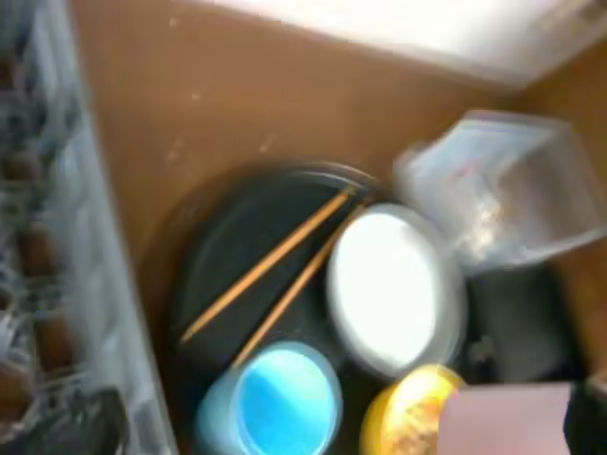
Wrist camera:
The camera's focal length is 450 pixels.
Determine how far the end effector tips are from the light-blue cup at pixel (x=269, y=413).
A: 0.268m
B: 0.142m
A: 0.268m
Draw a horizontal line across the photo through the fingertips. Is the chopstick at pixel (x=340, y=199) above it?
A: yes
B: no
A: yes
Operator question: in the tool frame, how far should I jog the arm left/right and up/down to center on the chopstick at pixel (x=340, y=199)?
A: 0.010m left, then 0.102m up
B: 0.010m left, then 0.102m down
B: 0.010m left, then 0.102m down
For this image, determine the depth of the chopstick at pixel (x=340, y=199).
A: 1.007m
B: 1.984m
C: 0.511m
C: 0.511m
